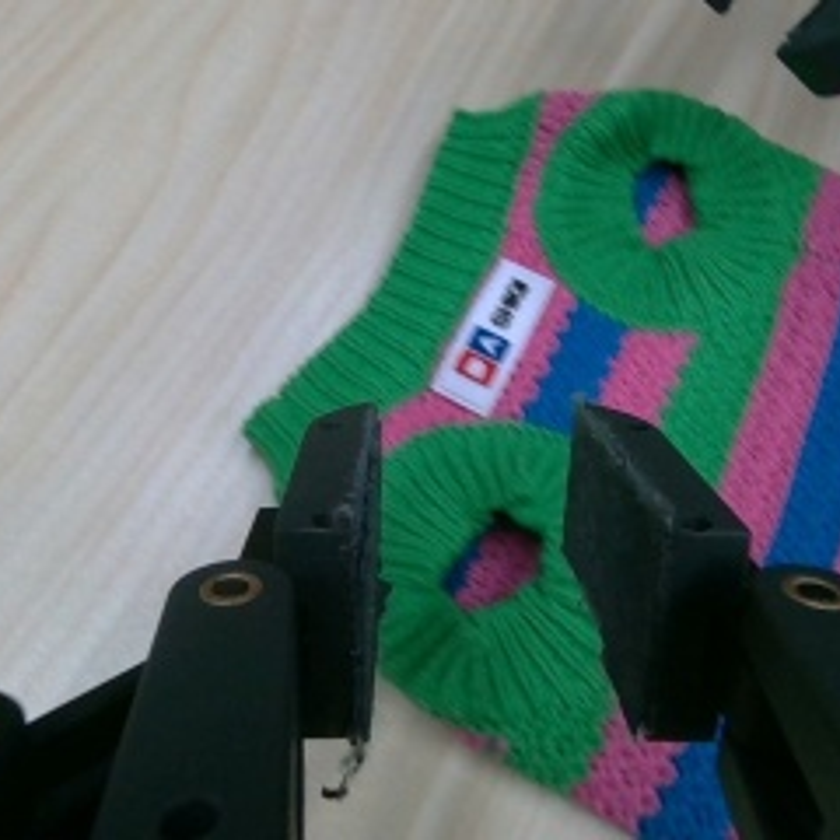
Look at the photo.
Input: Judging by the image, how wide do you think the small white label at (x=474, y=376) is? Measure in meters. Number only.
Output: 0.016
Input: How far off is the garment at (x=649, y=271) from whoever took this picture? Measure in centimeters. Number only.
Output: 18.4
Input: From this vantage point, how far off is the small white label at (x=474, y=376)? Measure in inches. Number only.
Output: 6.6
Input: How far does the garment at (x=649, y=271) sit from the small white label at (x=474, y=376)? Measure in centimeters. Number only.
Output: 5.3
